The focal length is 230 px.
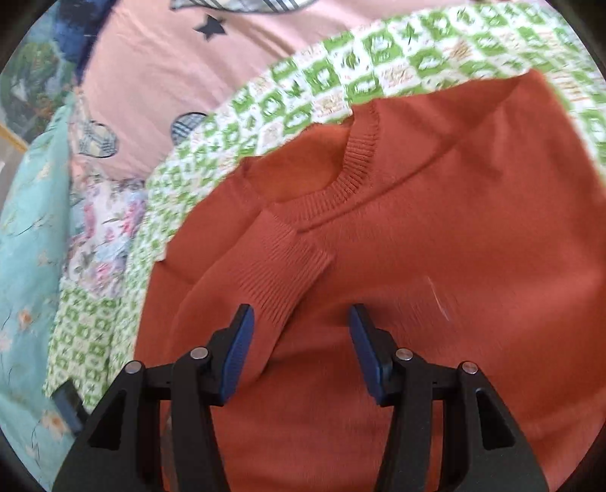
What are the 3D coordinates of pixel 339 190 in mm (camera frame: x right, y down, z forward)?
(31, -46, 175)

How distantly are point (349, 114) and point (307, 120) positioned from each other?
0.162 feet

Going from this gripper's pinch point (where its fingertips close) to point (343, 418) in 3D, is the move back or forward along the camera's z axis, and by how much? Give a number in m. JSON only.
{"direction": "back", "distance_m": 0.021}

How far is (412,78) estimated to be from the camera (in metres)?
0.160

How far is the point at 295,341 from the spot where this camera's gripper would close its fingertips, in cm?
3.1

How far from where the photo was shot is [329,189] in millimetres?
182

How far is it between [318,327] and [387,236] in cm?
7.3

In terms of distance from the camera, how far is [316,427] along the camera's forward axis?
114 millimetres

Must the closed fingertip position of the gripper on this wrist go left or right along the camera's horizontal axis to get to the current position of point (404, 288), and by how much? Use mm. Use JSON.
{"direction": "right", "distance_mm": 58}

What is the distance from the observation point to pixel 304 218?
0.612 feet

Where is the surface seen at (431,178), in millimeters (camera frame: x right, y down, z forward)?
(87, -47, 132)

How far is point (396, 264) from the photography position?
0.132 m

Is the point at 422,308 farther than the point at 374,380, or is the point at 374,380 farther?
the point at 422,308

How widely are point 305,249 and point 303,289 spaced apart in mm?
30

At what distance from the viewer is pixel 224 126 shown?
0.315m

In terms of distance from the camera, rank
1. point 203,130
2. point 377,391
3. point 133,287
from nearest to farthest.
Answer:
point 377,391
point 203,130
point 133,287

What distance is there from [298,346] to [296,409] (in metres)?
0.044

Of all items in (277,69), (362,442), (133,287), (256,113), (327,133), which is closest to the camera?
(362,442)

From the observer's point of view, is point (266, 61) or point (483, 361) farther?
point (266, 61)

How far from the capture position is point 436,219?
12.4 cm

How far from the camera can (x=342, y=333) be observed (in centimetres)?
13.3

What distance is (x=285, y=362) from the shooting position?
0.146 meters

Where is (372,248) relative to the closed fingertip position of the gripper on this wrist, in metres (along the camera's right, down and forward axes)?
(0.046, -0.037, 0.017)

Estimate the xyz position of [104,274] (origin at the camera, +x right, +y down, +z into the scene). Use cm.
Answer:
(-52.6, 6.7, 46.0)

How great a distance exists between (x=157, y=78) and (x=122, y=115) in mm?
136

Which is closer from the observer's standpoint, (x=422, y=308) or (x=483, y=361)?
(x=483, y=361)

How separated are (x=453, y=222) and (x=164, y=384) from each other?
16.3cm
